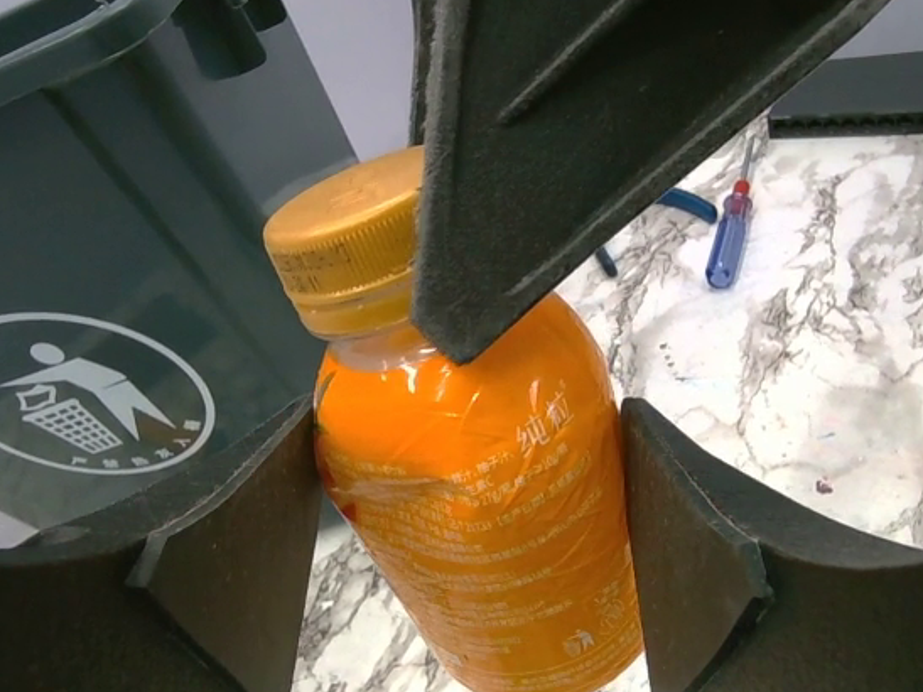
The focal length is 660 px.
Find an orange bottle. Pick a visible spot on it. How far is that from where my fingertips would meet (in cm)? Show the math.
Where the fingertips would meet: pixel (475, 414), depth: about 14.9 cm
Orange bottle: pixel (474, 475), depth: about 11.2 cm
Ahead = object depth - fingertip depth = 11.2 - 14.9 = -3.7 cm
Right of the fingertips: about 0.2 cm
Down from the fingertips: about 0.6 cm
Straight-line distance = sqrt(ahead^2 + right^2 + down^2) = sqrt((-3.7)^2 + 0.2^2 + 0.6^2) = 3.8 cm
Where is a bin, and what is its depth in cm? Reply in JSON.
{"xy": [145, 107], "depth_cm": 25.4}
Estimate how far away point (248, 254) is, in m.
0.31
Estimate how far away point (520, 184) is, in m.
0.10
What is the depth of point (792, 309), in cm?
47.6
